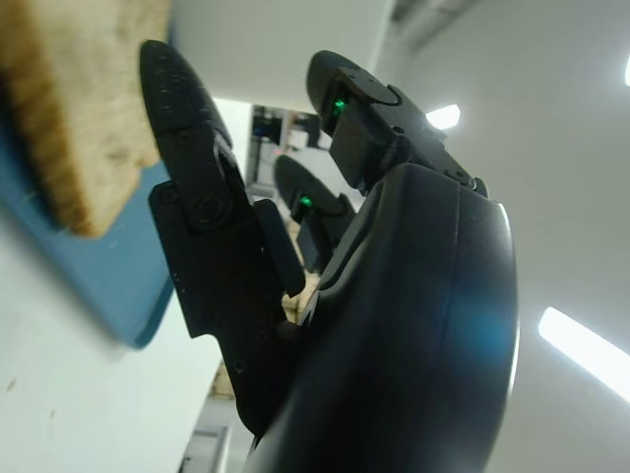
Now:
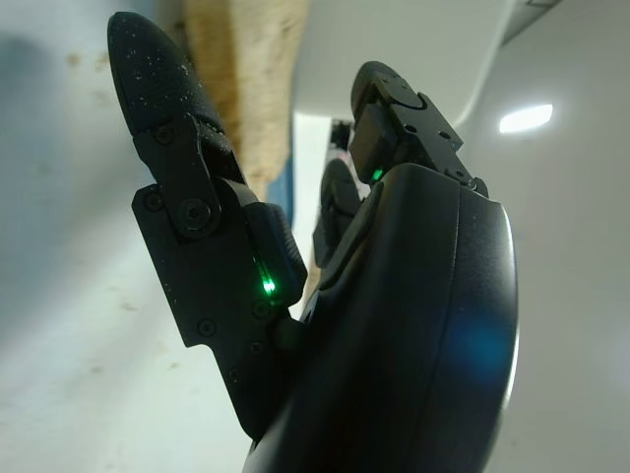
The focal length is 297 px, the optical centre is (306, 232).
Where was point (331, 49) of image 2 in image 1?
[221, 20]
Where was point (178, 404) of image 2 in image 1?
[33, 434]
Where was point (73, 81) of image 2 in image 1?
out of view
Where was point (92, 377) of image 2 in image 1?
out of view
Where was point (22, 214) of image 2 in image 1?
out of view
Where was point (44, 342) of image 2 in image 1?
out of view
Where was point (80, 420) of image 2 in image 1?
out of view
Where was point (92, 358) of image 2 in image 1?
out of view
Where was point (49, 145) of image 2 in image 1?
out of view
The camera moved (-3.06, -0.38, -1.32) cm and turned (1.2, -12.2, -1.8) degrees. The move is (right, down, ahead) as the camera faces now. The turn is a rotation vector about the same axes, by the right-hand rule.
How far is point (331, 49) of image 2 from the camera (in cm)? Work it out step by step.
In image 1: (221, 20)
Lens distortion: small
Corrected for the turn = (221, 20) rotated by (-1.2, 12.2, 1.8) degrees = (293, 35)
Disparity in x = 293 − 331 = -38 px
Pixels from centre = 293 − 306 = -13 px
Depth = (focal length × move right − pixels from centre × move ahead) / disparity = (297 × (-3.06) − (-13) × (-1.32)) / (-38) = (-908.82 − 17.16) / (-38) = -925.98 / (-38) = 24.4 cm
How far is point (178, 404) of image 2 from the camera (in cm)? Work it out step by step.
In image 1: (33, 434)
Lens distortion: too large to triangulate
Estimated depth ≈ 18.5 cm
